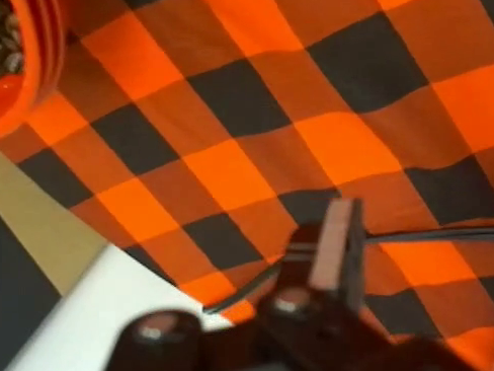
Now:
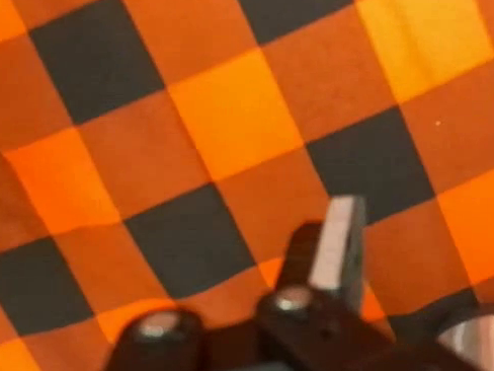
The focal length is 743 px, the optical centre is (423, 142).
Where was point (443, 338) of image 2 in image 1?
out of view
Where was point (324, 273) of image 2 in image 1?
on the gripper
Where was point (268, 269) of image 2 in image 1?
[441, 89]
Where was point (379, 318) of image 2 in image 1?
out of view
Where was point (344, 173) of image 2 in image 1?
out of view
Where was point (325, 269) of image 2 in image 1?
on the gripper
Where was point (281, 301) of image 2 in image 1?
on the gripper
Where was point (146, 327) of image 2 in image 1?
on the gripper
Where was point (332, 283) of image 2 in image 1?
on the gripper
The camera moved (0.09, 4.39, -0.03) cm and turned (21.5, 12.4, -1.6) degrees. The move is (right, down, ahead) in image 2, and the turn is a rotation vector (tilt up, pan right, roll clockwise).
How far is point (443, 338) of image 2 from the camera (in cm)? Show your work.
Same point in image 1: out of view, so can't triangulate
Depth by eye ≈ 26.8 cm
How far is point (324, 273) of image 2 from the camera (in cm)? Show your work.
Same point in image 1: it moves with the camera, so can't triangulate
Depth by eye ≈ 12.6 cm
